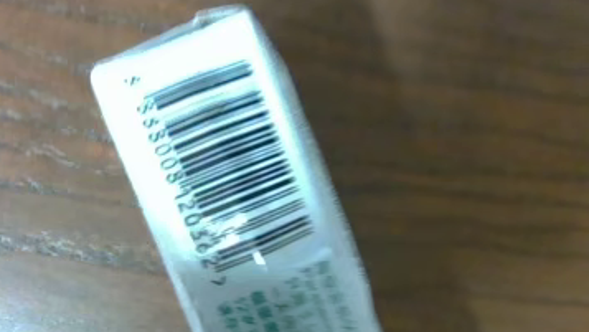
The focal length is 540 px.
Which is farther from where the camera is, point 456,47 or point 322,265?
point 456,47

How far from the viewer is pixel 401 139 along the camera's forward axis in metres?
0.128

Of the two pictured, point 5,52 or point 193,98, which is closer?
point 193,98

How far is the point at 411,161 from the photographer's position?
0.421ft

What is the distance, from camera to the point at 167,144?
0.072m

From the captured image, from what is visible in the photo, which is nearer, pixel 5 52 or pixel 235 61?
pixel 235 61

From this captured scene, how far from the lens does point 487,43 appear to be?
0.432ft

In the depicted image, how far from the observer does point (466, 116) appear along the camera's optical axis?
0.130 meters

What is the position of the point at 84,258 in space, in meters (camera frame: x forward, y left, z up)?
(0.119, 0.046, -0.020)

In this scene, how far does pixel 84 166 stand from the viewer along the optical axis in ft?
0.391

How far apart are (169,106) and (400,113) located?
0.071 metres

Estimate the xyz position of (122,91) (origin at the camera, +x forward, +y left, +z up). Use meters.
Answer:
(0.072, 0.022, 0.009)

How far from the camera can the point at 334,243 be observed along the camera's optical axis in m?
0.075

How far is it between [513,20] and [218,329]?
0.106 meters

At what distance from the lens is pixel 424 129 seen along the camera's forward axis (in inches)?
5.08

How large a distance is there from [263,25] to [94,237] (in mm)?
60

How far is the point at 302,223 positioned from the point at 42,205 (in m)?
0.071

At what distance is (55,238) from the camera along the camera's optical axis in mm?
118

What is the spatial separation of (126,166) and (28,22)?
63 millimetres

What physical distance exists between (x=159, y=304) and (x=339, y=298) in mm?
61

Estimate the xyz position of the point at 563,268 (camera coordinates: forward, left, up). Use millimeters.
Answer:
(133, -70, -27)
